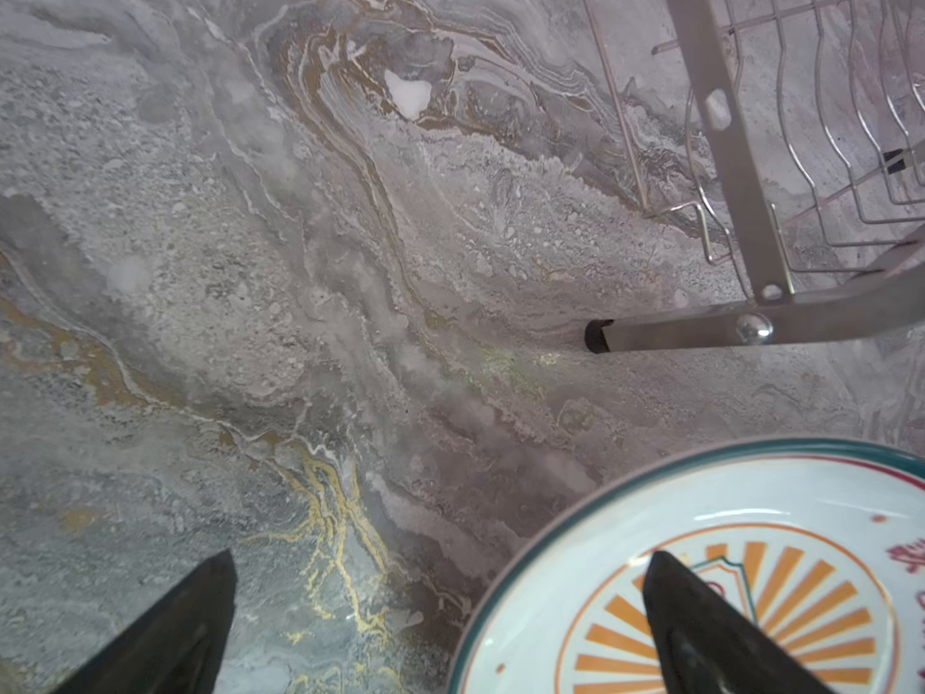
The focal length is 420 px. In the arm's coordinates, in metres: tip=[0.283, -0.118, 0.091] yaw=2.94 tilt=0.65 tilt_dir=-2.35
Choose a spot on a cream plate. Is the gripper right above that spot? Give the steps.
Cream plate: pixel (865, 554)
Spot straight below the gripper: (363, 481)
Error right in the picture ≈ 0.145 m
Error up in the picture ≈ -0.015 m
Picture right, in the arm's axes = (cos(yaw), sin(yaw)) = (cos(2.94), sin(2.94)) = (-0.980, 0.200)
Picture up, in the arm's axes = (-sin(yaw), cos(yaw)) = (-0.200, -0.980)
Move = error right × picture right + error up × picture up = 0.145 × (-0.980, 0.200) + (-0.015) × (-0.200, -0.980) = (-0.139, 0.044) m
Target = tip + move = (0.283, -0.118) + (-0.139, 0.044) = (0.144, -0.074) m
Length of the move = √((-0.139)² + 0.044²) = 0.146 m
Lined up (within 0.02 m)? 0.146 ≥ 0.02, so no
